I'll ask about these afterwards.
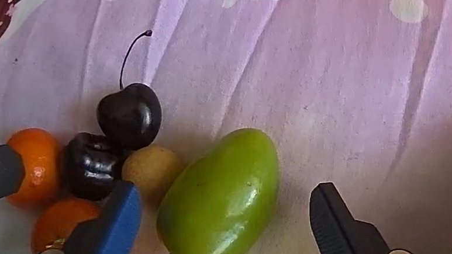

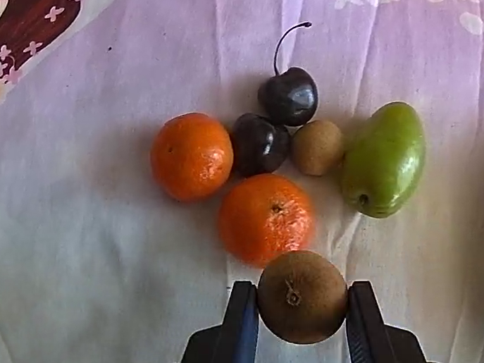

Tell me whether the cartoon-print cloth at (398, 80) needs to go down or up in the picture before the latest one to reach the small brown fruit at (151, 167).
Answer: down
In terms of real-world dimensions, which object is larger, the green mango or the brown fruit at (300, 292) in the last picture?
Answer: the green mango
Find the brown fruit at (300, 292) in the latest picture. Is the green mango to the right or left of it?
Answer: right
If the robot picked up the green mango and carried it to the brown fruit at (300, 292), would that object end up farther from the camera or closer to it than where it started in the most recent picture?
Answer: closer
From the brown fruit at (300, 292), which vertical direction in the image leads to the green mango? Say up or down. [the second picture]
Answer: up
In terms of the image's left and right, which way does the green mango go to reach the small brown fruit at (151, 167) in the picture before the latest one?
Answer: left
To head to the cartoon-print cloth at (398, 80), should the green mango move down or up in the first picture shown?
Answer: up
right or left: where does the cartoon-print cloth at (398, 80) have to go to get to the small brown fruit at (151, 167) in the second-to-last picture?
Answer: left
